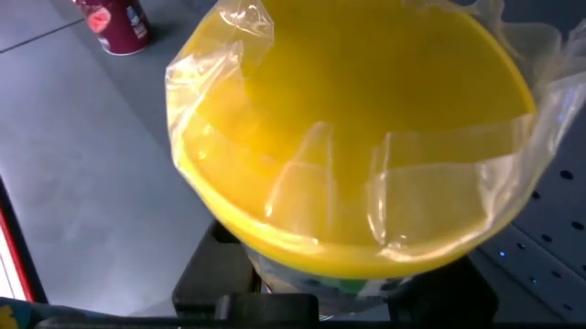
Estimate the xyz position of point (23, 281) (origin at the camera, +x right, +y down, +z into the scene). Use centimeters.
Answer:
(-21.4, 9.4, 24.1)

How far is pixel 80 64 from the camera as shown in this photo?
0.373 meters

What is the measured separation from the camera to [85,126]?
32.1cm

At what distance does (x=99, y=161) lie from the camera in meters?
0.297

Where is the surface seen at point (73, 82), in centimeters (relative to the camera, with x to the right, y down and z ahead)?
(-25.9, -9.9, 35.7)

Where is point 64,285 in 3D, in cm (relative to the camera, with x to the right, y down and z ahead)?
(-17.8, 9.5, 23.6)

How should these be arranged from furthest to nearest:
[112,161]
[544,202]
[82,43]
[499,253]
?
[82,43] > [112,161] > [499,253] > [544,202]

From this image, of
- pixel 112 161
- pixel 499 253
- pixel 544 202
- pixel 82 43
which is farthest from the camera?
pixel 82 43

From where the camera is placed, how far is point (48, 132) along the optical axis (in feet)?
1.042

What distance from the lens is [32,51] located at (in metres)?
0.389

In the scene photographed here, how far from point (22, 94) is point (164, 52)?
16.5cm

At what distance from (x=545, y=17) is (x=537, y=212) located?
0.116m

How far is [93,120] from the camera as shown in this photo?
0.325 metres

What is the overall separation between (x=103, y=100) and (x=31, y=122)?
0.075 m

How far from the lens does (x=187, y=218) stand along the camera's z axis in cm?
26.4

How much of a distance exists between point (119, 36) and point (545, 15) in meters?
0.394

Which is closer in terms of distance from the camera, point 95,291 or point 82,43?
point 95,291

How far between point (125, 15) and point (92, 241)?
0.250m

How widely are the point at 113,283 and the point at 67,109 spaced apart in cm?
21.5

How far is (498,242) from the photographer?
22.4 centimetres

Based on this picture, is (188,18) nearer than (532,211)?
No

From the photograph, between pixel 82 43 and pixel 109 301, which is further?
pixel 82 43

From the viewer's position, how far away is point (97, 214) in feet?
0.878
